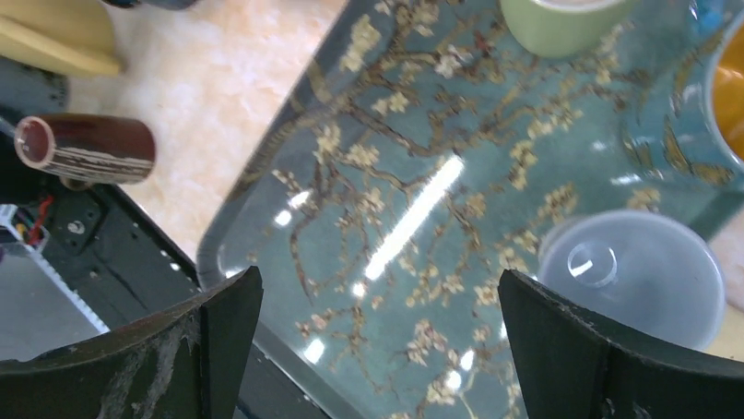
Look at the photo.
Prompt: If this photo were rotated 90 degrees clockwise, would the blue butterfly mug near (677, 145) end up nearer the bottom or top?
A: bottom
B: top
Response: A: bottom

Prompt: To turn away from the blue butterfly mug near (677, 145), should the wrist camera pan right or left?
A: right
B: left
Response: B: left

